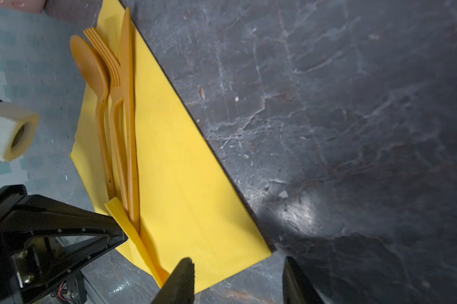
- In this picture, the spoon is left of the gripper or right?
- left
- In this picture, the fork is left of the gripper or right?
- left
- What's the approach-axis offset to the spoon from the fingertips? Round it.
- 12 centimeters
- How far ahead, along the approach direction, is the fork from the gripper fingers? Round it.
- 12 centimeters
